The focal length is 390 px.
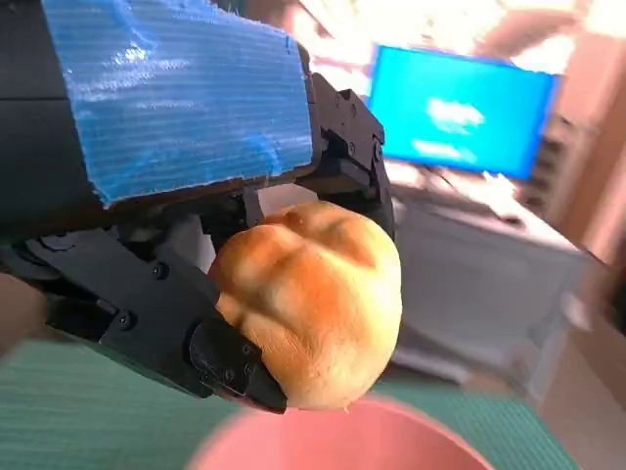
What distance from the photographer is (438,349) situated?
3.701 feet

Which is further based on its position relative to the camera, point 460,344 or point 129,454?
point 460,344

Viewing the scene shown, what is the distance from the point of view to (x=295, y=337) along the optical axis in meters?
0.102

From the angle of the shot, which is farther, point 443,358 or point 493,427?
point 443,358

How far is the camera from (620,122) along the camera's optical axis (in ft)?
9.940

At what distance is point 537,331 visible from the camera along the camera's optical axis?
97.4cm

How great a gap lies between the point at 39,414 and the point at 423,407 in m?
0.380

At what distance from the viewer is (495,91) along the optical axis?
47.99 inches

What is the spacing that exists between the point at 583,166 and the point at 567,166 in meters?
0.116

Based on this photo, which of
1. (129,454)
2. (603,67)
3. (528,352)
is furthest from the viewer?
(603,67)

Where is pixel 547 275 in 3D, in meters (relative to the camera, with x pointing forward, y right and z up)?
(0.910, 0.563, -0.091)

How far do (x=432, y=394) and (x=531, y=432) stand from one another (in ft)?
0.366

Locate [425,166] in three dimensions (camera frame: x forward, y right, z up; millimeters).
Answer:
(1338, 399, 246)

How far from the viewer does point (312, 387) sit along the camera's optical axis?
0.333ft

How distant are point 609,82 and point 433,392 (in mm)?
3731

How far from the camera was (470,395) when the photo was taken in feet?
1.551

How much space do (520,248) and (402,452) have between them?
30.61 inches

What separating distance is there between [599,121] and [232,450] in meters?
4.024

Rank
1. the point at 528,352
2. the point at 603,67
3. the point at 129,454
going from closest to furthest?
1. the point at 129,454
2. the point at 528,352
3. the point at 603,67

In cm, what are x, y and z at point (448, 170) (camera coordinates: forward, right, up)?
(135.9, 48.6, 23.6)

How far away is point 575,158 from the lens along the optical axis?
3.346 metres

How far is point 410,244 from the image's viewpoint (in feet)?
3.402

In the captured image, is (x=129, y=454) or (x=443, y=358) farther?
(x=443, y=358)
